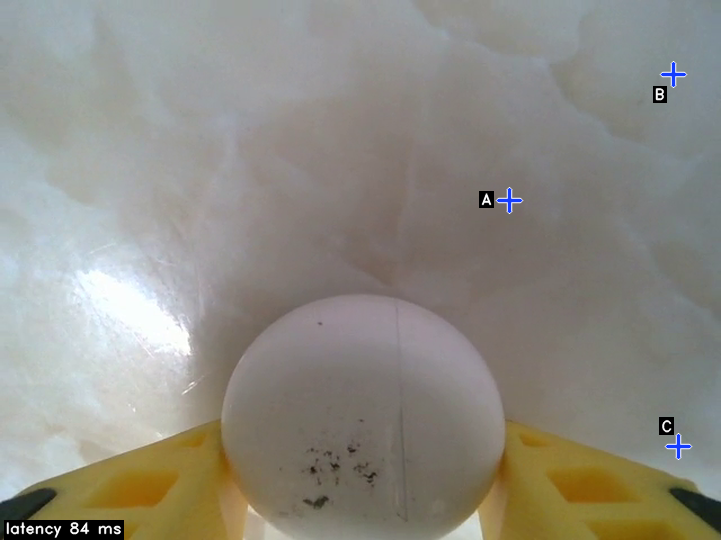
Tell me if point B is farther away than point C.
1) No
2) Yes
1
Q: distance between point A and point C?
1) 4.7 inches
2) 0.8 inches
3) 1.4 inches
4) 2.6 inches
4
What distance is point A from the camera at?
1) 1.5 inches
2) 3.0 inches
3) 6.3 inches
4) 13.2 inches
2
